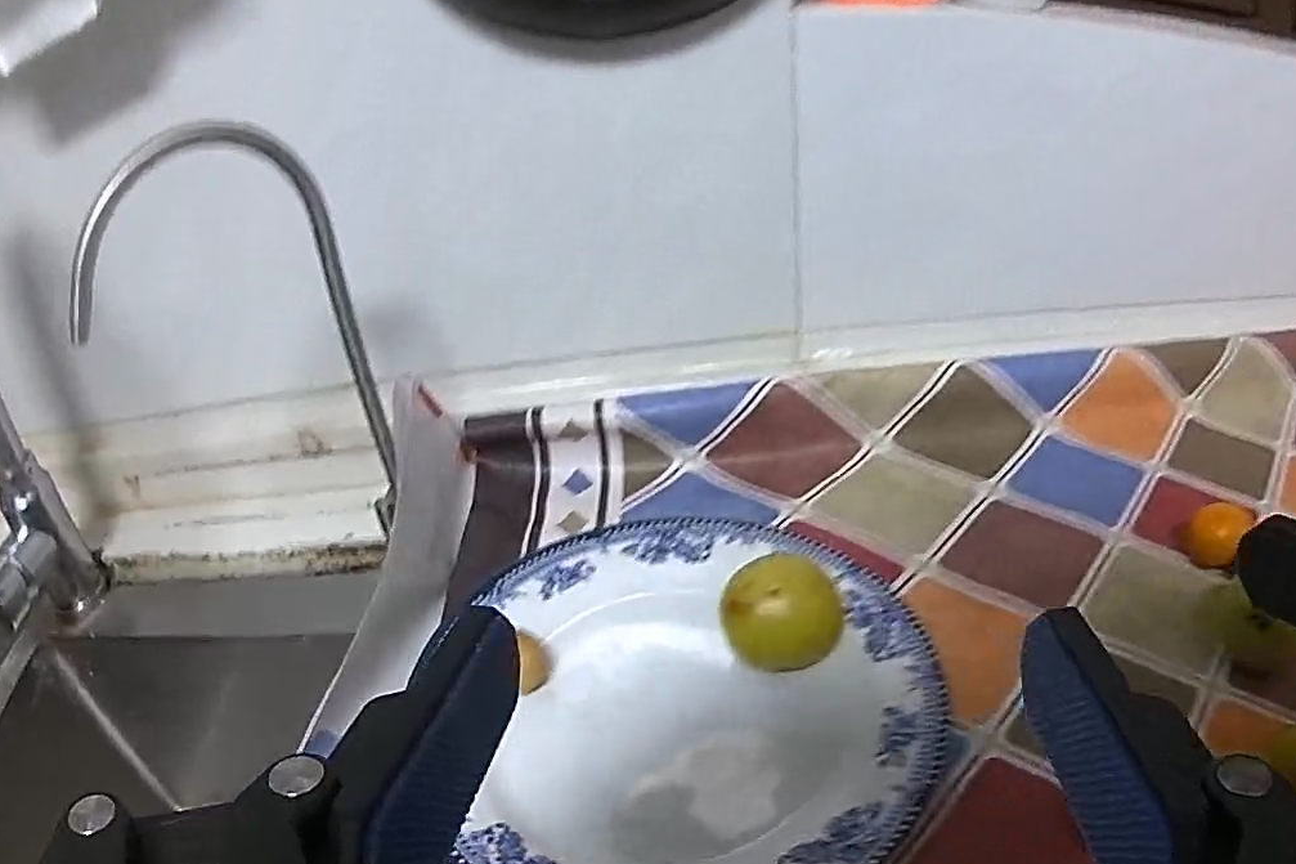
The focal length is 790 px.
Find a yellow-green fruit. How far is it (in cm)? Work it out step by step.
Pixel: (781, 612)
Endpoints: (725, 632), (839, 594)
Size in the image = sqrt((839 - 725)^2 + (632 - 594)^2) = 120 px
Real size ≈ 4.7 cm
Distance from the camera = focal length * real size / size in the image = 790 * 4.7 / 120 = 30.9 cm
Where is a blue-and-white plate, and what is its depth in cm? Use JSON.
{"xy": [675, 797], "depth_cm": 26.6}
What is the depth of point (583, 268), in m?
0.422
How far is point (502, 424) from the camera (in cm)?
42.6
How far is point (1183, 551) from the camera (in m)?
0.371
